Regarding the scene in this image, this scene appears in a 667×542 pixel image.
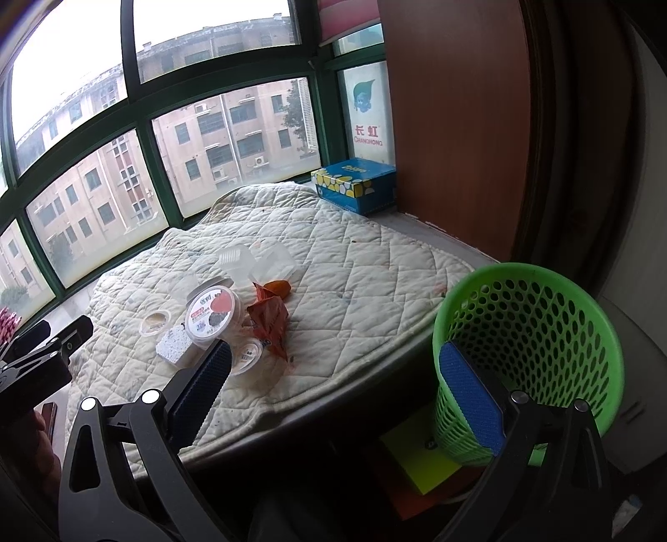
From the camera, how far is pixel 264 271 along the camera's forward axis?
47.0cm

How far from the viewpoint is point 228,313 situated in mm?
303

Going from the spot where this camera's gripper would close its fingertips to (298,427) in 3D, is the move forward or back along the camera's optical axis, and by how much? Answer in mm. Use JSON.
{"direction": "forward", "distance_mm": 117}

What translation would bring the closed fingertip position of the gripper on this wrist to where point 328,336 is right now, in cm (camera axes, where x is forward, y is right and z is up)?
(19.9, -1.1, -5.0)

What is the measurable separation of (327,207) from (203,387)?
0.617 m

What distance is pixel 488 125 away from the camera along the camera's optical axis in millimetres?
290

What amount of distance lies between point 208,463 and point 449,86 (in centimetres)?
62.5

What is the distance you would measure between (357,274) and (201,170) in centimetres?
66.6

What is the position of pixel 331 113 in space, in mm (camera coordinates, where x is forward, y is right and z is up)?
(808, -14, 562)

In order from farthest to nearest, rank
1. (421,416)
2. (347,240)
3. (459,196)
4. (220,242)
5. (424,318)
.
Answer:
(220,242) → (347,240) → (459,196) → (421,416) → (424,318)

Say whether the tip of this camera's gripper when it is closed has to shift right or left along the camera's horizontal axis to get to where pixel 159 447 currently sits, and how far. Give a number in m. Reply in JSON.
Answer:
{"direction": "left", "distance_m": 0.047}

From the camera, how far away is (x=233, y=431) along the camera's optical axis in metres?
0.233

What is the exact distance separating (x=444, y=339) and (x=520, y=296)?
0.187 meters

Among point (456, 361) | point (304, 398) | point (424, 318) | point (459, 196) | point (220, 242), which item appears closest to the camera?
point (456, 361)

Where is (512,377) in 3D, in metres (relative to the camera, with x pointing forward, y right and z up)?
(0.367, 0.331, -0.202)

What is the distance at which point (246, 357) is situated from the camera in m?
0.280

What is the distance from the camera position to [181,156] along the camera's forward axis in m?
0.667

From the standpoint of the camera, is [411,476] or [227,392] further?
[411,476]

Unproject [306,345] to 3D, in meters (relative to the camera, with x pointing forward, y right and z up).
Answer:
(0.320, -0.037, -0.097)

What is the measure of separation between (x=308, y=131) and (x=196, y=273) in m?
0.659

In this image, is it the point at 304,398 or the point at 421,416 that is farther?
the point at 421,416

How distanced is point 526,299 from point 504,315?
45mm

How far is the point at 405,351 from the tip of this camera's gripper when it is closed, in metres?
0.200

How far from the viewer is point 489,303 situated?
12.75 inches

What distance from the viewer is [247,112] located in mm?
710

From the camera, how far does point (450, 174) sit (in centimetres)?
40.6

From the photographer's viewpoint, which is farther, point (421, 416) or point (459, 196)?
point (459, 196)
